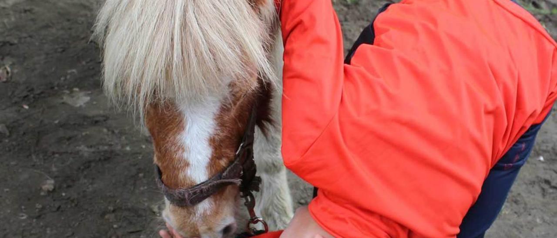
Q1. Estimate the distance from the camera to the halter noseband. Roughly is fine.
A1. about 1.3 m

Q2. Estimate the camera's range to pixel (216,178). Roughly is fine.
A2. about 1.3 m

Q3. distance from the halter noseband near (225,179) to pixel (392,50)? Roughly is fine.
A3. about 0.3 m

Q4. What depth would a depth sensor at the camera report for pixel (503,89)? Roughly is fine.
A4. about 1.2 m

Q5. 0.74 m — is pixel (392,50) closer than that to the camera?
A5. no

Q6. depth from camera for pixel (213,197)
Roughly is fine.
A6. about 1.3 m

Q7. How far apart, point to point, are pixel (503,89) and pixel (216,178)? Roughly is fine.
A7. about 0.4 m

